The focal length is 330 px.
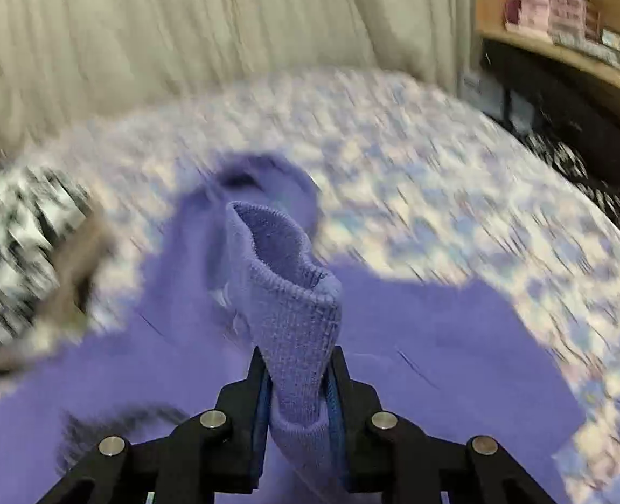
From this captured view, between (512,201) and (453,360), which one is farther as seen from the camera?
(512,201)

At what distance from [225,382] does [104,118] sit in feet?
3.97

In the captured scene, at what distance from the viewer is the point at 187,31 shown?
0.93 metres

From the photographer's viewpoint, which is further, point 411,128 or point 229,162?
point 411,128

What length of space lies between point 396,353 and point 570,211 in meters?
0.42

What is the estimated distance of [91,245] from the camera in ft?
1.31

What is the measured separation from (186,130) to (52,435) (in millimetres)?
715

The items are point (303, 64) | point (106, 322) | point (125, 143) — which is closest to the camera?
point (106, 322)

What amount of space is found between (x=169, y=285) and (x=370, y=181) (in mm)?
336

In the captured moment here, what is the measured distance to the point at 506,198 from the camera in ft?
1.54

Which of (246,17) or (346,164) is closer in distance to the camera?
(346,164)

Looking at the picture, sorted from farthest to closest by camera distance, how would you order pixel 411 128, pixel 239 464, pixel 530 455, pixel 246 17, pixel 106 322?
pixel 246 17
pixel 411 128
pixel 106 322
pixel 530 455
pixel 239 464

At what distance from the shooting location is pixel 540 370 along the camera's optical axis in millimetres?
246

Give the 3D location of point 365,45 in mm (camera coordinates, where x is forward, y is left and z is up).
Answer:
(1109, -226, 811)

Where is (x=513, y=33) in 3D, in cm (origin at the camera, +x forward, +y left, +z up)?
(73.4, -65.6, 70.6)

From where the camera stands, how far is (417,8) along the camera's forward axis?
2.866 ft

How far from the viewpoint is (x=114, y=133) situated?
83.7cm

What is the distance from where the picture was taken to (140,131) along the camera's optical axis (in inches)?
31.46

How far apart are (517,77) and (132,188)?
1.11m

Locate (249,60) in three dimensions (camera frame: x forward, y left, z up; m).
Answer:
(1.060, 0.210, 0.709)

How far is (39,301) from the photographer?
0.27 m

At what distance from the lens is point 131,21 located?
83.5 cm

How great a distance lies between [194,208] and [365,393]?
1.325 feet
